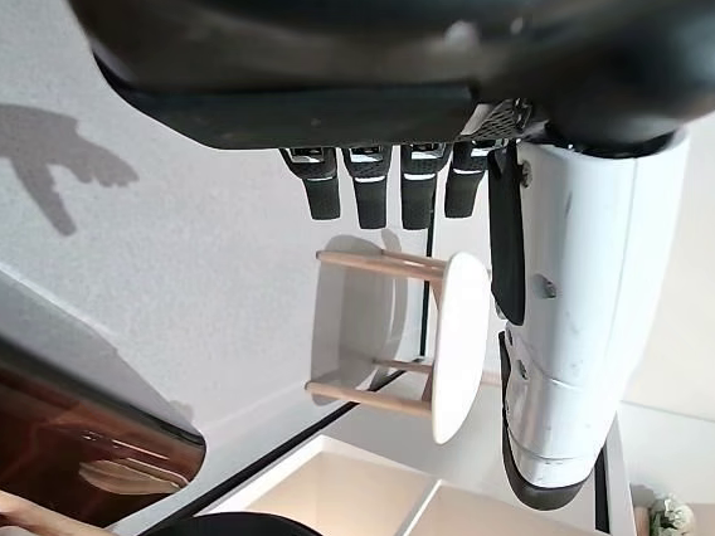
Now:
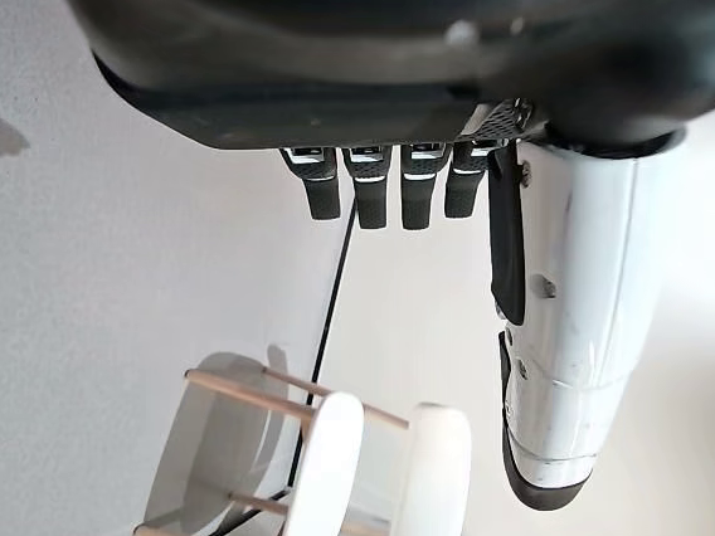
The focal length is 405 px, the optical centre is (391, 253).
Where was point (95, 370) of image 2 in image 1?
[242, 252]
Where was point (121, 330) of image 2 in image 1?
[254, 214]
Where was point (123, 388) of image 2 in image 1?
[269, 267]
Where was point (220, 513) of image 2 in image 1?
[370, 375]
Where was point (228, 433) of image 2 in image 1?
[363, 308]
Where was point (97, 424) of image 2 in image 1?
[256, 299]
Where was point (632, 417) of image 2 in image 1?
out of view
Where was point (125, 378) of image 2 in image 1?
[268, 258]
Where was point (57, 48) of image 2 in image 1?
out of view
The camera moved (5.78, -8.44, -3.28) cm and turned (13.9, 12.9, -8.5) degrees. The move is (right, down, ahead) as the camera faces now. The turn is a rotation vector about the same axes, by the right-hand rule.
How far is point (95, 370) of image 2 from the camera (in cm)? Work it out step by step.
Same point in image 1: (242, 252)
Lens distortion: small
With the camera's turn undone = (242, 252) rotated by (-13.9, -12.9, 8.5) degrees = (116, 325)
Shift in y = 325 - 370 = -45 px
Pixels from centre = 325 - 253 = 72 px
Depth = (focal length * move down - pixels from centre * move ahead) / shift = (405 * (-8.44) - 72 * (-3.28)) / (-45) = (-3418.2 - (-236.16)) / (-45) = -3182.04 / (-45) = 70.7 cm
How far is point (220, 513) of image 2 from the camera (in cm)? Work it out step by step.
Same point in image 1: (370, 375)
Lens distortion: small
With the camera's turn undone = (370, 375) rotated by (-13.9, -12.9, 8.5) degrees = (238, 489)
Shift in y = 489 - 513 = -24 px
Pixels from centre = 489 - 253 = 236 px
Depth = (focal length * move down - pixels from centre * move ahead) / shift = (405 * (-8.44) - 236 * (-3.28)) / (-24) = (-3418.2 - (-774.08)) / (-24) = -2644.12 / (-24) = 110.2 cm
